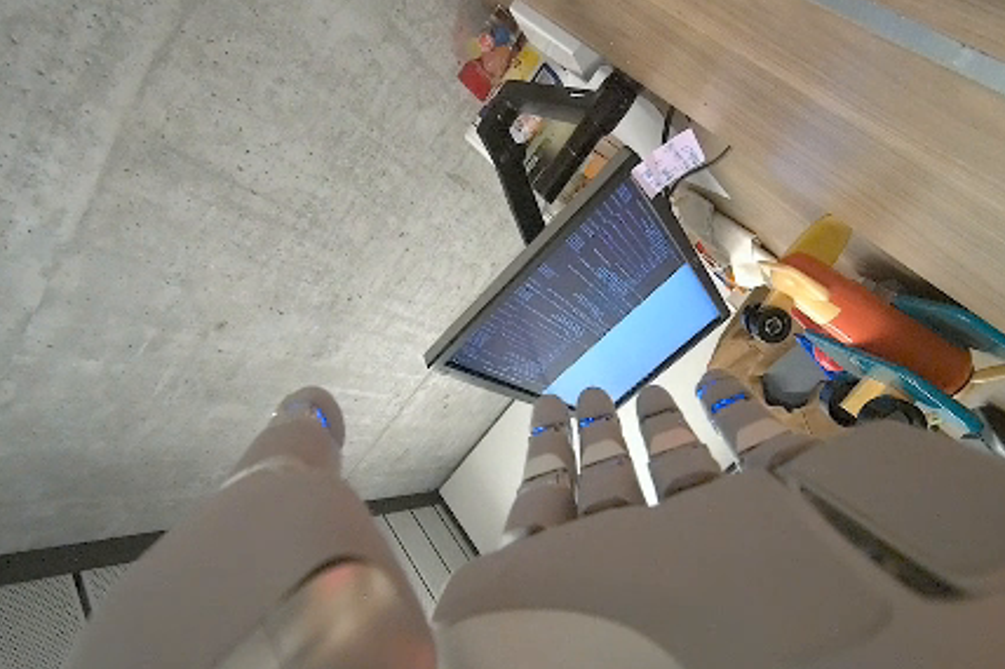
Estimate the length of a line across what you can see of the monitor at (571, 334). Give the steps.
True span ≈ 35.7 cm
Edges: (512, 395), (679, 227)
Span in the image = √((679 − 512)² + (395 − 227)²) = 237 px
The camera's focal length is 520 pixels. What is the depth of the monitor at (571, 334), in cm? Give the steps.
Depth = focal length × true span / span in the image = 520 × 35.7 / 237 = 78.3 cm
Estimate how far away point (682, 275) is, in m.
0.877
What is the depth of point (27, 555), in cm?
127.4
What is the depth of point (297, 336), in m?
1.379
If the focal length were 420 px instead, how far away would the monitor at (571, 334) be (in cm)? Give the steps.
Depth = focal length × true span / span in the image = 420 × 35.7 / 237 = 63.3 cm
